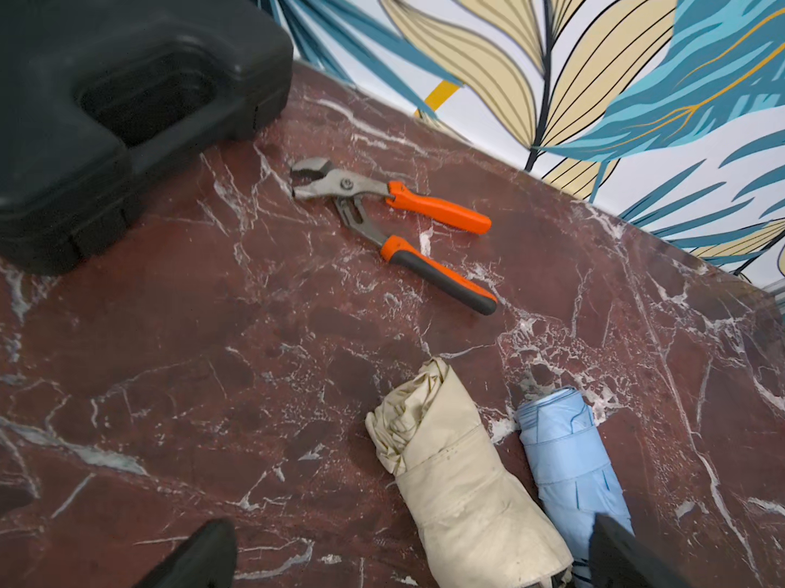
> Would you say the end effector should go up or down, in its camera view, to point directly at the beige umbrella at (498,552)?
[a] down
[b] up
a
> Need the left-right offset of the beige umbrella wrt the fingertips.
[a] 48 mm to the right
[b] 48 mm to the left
a
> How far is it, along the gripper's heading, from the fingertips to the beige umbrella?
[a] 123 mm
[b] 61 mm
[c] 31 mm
b
